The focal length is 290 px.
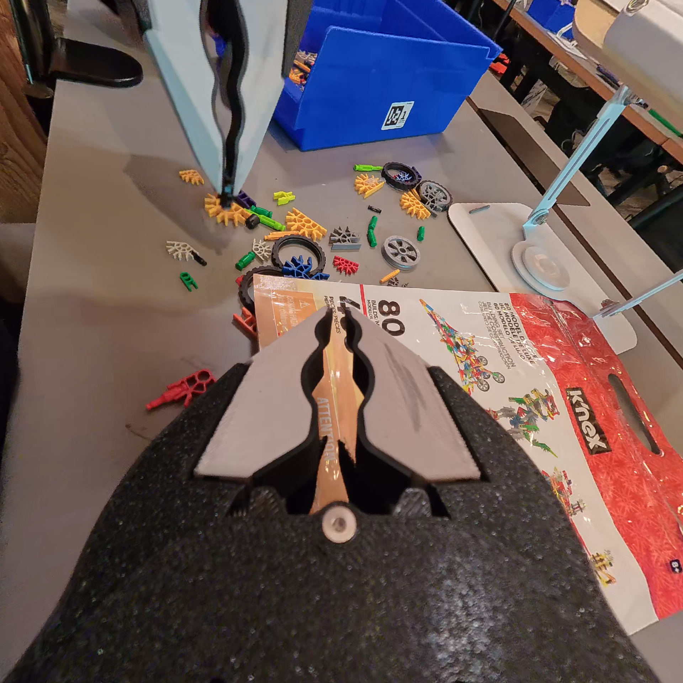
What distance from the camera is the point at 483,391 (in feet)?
0.74

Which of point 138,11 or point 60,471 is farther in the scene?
point 60,471

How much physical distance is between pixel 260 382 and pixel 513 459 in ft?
0.23

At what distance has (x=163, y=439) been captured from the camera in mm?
71

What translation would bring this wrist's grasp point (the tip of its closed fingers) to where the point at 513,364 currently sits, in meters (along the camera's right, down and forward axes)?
(0.148, 0.034, 0.095)

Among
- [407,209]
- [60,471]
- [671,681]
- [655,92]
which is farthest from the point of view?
[407,209]

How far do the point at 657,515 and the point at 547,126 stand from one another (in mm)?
2366

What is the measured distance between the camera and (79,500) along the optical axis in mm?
134

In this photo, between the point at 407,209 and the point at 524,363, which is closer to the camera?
the point at 524,363

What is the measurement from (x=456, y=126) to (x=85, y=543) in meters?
0.63

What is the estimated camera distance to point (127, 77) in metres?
0.28

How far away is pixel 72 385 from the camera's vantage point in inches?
6.08

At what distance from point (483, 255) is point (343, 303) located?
0.633 ft

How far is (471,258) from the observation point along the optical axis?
0.31 meters

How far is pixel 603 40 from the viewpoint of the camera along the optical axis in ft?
0.74

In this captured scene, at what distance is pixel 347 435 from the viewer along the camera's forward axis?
17.9 centimetres

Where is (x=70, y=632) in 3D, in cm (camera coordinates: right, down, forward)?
(-4.0, 4.3, 4.2)

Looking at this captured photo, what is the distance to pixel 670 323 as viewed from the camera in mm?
375

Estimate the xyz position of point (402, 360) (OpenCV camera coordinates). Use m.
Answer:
(0.021, 0.007, 0.099)

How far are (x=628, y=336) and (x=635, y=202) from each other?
3082 mm

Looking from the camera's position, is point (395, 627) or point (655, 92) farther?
point (655, 92)

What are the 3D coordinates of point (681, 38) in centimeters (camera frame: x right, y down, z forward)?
(21.6, -19.2, 18.2)

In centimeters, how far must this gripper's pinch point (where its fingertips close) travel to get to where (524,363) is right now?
19.0

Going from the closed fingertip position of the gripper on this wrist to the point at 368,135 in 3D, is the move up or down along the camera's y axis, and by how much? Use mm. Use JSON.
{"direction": "up", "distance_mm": 239}

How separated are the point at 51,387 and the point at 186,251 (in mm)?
115

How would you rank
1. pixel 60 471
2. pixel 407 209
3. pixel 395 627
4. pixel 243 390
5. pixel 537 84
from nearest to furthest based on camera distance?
pixel 395 627, pixel 243 390, pixel 60 471, pixel 407 209, pixel 537 84

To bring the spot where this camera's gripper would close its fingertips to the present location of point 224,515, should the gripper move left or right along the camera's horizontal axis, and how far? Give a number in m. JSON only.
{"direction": "left", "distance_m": 0.023}
